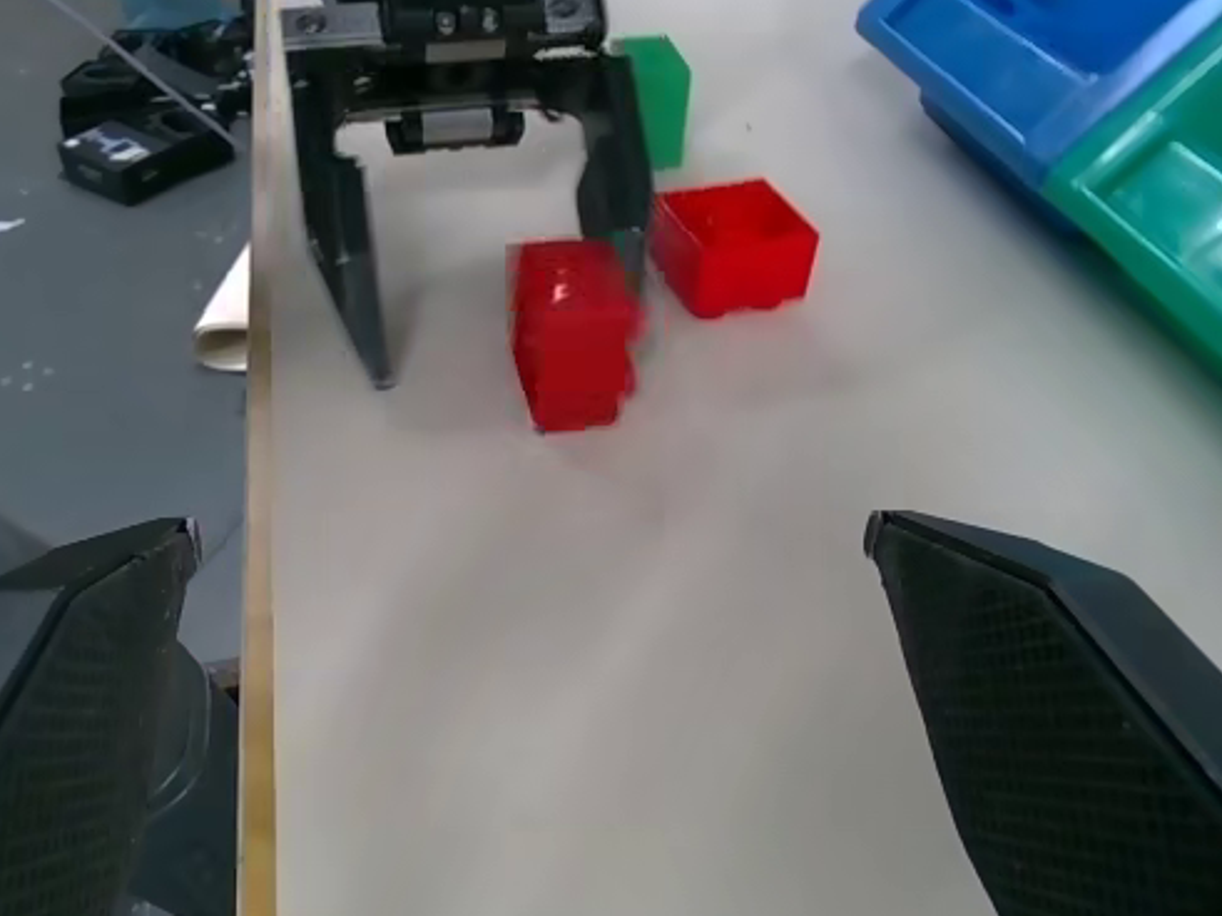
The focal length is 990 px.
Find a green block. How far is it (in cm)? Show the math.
Position in the image: (663, 73)
Opposite edges: (646, 38), (684, 159)
Apparent size = √((684 − 646)² + (159 − 38)²) = 127 px
Real size ≈ 3.8 cm
Distance = focal length × real size ÷ apparent size = 990 × 3.8 ÷ 127 = 29.6 cm
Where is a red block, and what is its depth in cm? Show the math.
Position in the image: (735, 247)
Opposite edges: (726, 187), (744, 310)
Apparent size = √((744 − 726)² + (310 − 187)²) = 124 px
Real size ≈ 3.2 cm
Distance = focal length × real size ÷ apparent size = 990 × 3.2 ÷ 124 = 25.5 cm
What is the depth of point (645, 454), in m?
0.22
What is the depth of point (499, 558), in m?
0.20
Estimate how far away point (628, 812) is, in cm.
15.8
